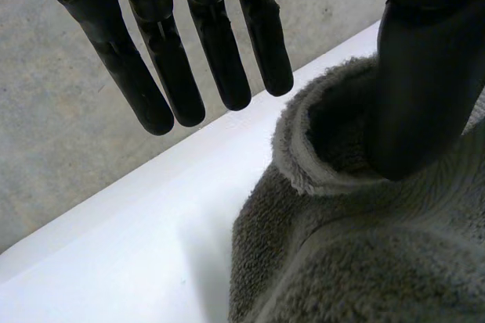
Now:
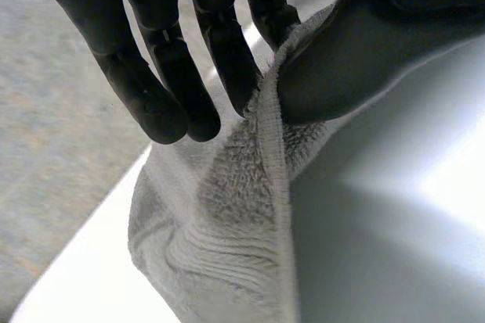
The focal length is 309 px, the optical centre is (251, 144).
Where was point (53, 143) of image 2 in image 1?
[84, 119]
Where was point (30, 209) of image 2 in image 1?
[44, 170]
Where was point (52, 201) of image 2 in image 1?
[64, 170]
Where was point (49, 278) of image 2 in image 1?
[36, 238]
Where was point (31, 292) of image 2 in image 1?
[17, 245]
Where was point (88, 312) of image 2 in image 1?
[49, 285]
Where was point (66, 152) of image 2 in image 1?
[93, 131]
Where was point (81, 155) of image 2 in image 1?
[105, 138]
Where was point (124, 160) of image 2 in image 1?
[141, 155]
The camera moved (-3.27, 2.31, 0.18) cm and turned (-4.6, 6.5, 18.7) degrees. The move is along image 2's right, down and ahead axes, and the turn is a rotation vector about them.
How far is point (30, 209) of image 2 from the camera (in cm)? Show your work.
Same point in image 1: (44, 170)
Lens distortion: small
Without the rotation = (44, 170) rotated by (4.6, -6.5, -18.7) degrees = (10, 222)
Shift in x = 10 − 30 = -20 px
Pixels from centre = 10 − 251 = -241 px
Depth = (focal length × move right − pixels from centre × move ahead) / shift = (309 × (-3.27) − (-241) × 0.18) / (-20) = (-1010.43 − (-43.38)) / (-20) = -967.05 / (-20) = 48.4 cm
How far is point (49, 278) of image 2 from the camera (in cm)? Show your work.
Same point in image 1: (36, 238)
Lens distortion: small
Without the rotation = (36, 238) rotated by (4.6, -6.5, -18.7) degrees = (29, 291)
Shift in x = 29 − 49 = -20 px
Pixels from centre = 29 − 251 = -222 px
Depth = (focal length × move right − pixels from centre × move ahead) / shift = (309 × (-3.27) − (-222) × 0.18) / (-20) = (-1010.43 − (-39.96)) / (-20) = -970.47 / (-20) = 48.5 cm
